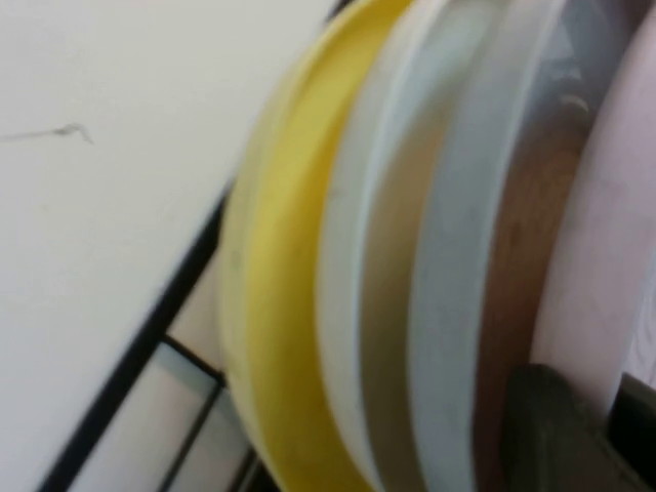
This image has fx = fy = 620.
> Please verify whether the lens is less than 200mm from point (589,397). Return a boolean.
true
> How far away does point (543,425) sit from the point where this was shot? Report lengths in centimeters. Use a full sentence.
Point (543,425) sits 9.2cm from the camera.
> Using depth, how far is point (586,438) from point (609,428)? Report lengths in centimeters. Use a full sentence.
The real-world distance between point (586,438) and point (609,428) is approximately 1.5cm.
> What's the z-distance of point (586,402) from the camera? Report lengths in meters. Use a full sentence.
Point (586,402) appears at a camera distance of 0.100m.
